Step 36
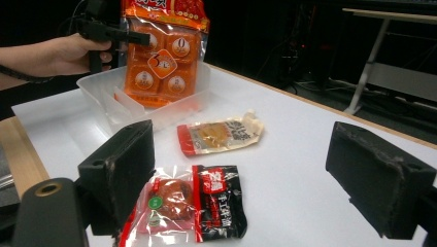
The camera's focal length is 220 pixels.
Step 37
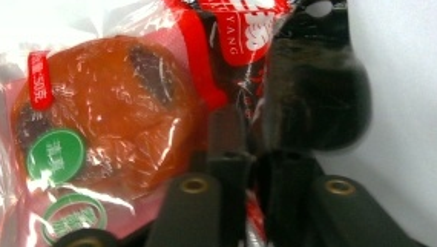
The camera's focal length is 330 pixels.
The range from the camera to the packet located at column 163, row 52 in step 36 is forty-seven centimetres.
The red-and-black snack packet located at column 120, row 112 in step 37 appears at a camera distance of ten centimetres.
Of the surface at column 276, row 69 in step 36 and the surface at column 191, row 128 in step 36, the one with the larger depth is the surface at column 276, row 69 in step 36.
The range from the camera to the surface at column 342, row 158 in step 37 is ten centimetres.
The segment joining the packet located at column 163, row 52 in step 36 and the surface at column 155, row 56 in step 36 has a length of two centimetres.
